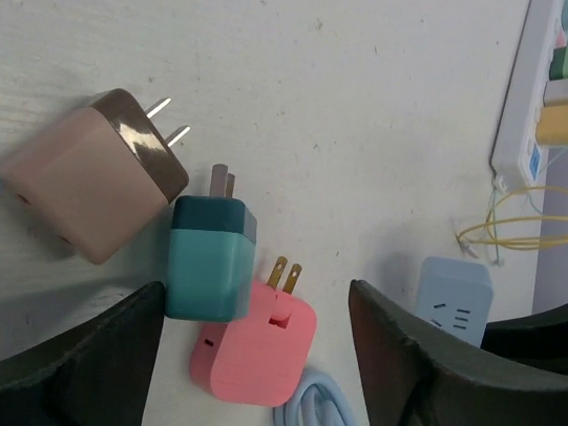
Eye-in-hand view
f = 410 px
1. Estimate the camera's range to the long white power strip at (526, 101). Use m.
I'd estimate 0.45 metres.
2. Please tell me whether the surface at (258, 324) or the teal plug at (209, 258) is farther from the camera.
Probably the surface at (258, 324).
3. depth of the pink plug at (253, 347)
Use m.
It's roughly 0.19 metres from the lens.
